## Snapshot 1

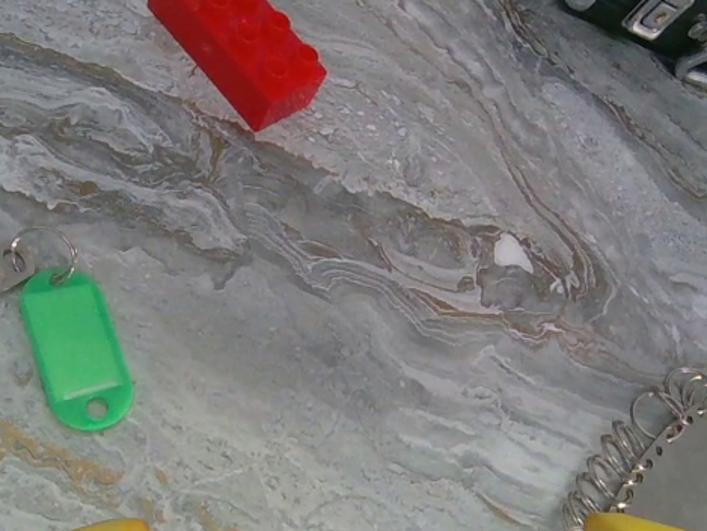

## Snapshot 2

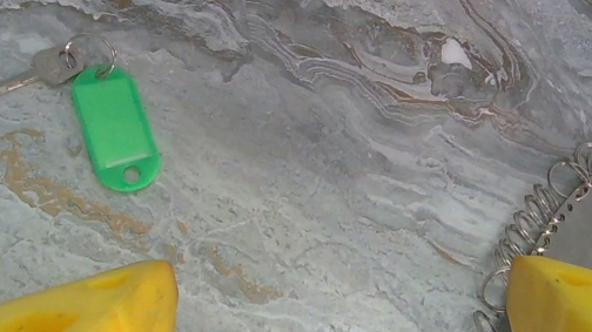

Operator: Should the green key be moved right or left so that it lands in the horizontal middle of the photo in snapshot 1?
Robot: right
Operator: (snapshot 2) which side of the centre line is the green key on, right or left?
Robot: left
